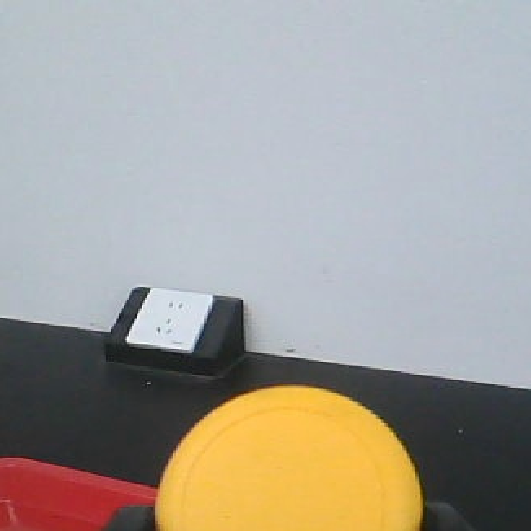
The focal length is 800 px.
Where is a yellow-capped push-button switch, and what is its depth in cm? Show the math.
Location: (289, 500)
Edge pixels: (157, 521), (419, 521)
Span in pixels = 419 - 157 = 262 px
Real span ≈ 3.6 cm
Distance from the camera = focal length * real span / span in pixels = 800 * 3.6 / 262 = 11.0 cm
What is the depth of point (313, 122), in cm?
85.9
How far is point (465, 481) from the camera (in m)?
0.71
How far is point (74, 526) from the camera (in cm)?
63.6
